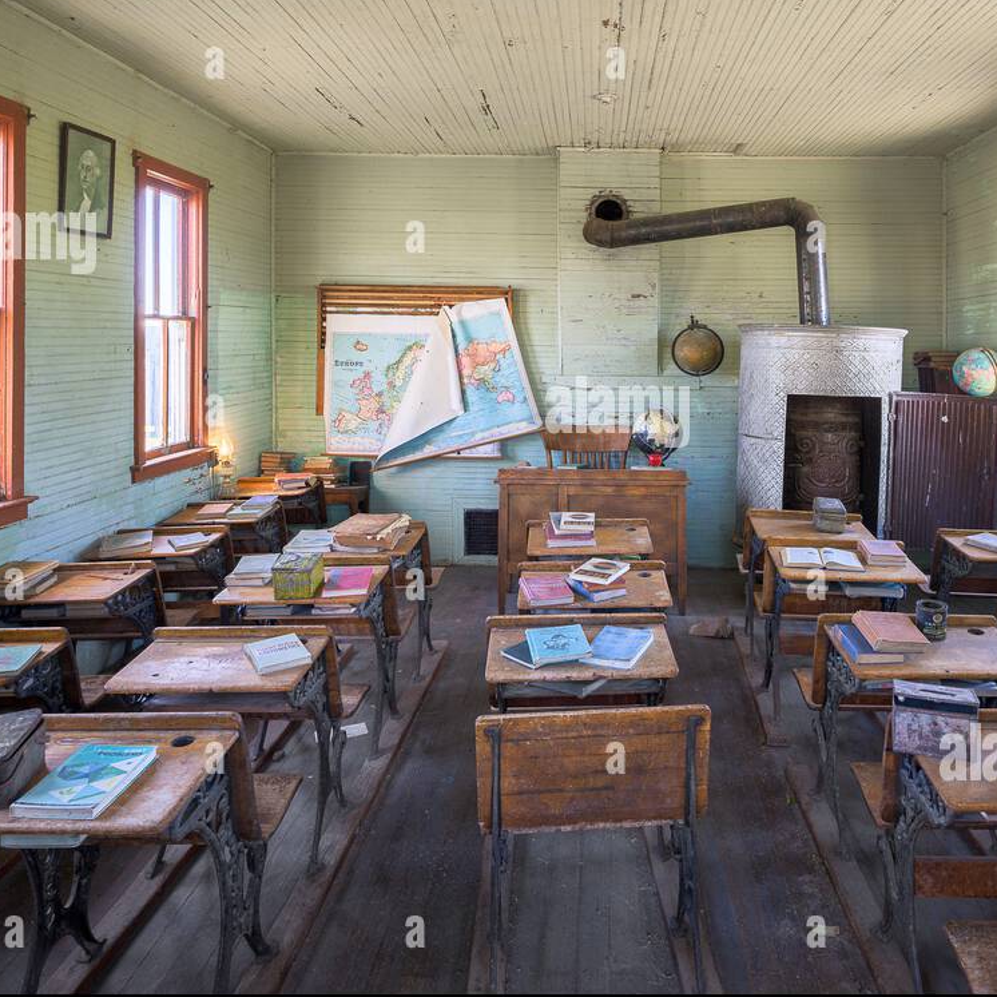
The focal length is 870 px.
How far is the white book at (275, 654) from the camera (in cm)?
333.8
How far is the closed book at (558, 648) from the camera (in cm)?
342.4
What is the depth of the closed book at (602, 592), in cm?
421.5
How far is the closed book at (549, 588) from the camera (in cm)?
429.7
